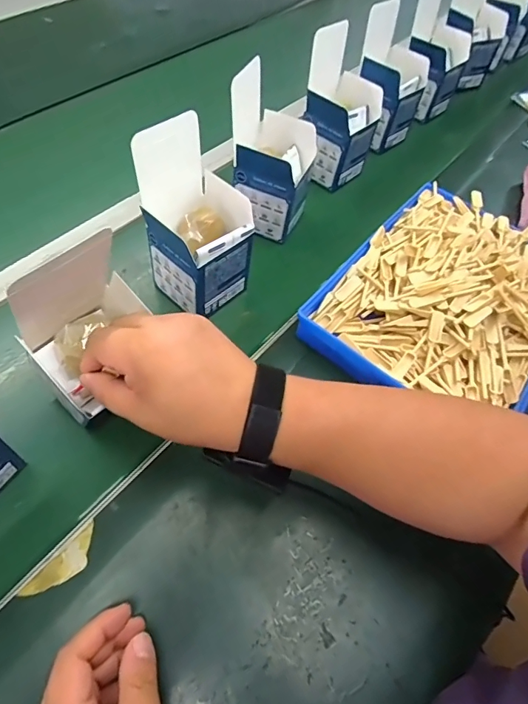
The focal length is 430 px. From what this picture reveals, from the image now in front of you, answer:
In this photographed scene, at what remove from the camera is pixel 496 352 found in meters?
0.458

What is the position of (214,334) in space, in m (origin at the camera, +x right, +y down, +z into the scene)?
(-0.036, -0.013, 0.306)

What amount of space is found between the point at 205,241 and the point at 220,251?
34mm

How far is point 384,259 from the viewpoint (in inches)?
20.16

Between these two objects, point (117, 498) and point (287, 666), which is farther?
point (117, 498)

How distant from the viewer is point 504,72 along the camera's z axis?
1.010m

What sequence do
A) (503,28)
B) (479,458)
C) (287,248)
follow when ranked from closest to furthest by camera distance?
(479,458), (287,248), (503,28)

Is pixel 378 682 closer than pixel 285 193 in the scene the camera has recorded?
Yes

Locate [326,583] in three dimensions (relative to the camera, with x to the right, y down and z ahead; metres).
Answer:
(0.051, 0.190, 0.366)

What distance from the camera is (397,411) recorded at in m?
0.298

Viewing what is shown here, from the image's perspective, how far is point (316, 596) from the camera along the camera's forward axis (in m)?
0.360

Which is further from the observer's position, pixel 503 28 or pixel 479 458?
pixel 503 28

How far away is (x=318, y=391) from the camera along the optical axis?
0.305m

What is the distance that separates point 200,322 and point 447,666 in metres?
0.311

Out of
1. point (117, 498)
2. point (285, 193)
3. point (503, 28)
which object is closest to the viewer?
point (117, 498)

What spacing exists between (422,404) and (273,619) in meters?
0.208

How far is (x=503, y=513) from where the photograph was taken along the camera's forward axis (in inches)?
11.38

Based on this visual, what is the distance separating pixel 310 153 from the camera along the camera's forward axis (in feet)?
1.790

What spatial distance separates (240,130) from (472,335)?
336 mm

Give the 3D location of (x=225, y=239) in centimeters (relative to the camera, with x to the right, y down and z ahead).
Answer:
(-4.0, -11.4, 43.1)

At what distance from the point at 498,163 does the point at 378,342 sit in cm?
48.2

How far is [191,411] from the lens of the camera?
0.927 feet

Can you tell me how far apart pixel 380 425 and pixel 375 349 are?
18.9 centimetres
